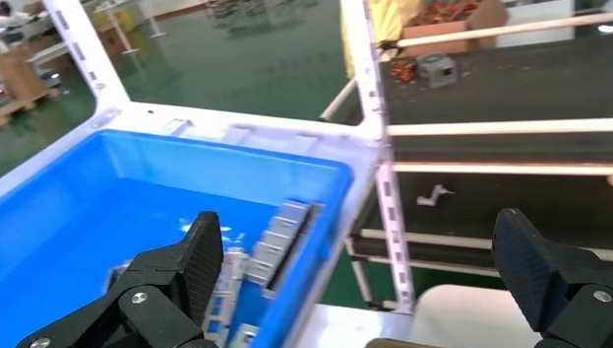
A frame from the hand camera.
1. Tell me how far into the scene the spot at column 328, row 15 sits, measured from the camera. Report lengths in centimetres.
545.1 centimetres
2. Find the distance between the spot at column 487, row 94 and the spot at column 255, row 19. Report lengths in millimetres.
5026 millimetres
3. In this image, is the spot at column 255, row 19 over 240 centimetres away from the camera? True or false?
true
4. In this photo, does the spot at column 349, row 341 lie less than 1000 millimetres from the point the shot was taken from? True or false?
true
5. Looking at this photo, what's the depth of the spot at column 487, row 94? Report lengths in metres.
1.195 metres
